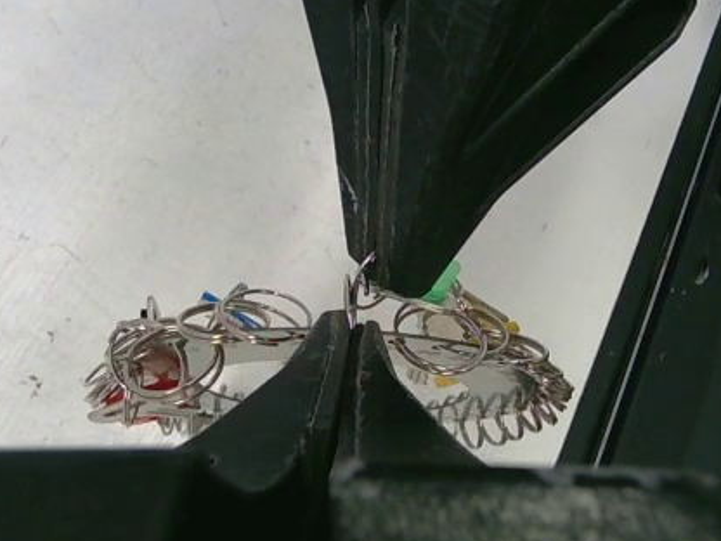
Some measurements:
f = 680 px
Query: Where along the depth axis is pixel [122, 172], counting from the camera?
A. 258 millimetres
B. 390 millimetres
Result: B. 390 millimetres
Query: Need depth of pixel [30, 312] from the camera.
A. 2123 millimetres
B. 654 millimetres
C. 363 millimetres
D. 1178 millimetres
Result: C. 363 millimetres
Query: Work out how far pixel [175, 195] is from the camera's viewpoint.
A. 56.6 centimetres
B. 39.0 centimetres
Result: B. 39.0 centimetres
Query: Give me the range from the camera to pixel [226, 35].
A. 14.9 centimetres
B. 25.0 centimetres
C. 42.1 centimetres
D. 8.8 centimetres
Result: C. 42.1 centimetres
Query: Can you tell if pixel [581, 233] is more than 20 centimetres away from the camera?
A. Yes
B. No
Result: A. Yes
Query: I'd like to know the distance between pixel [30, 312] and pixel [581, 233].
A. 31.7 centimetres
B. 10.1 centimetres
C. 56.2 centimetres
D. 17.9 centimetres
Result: A. 31.7 centimetres
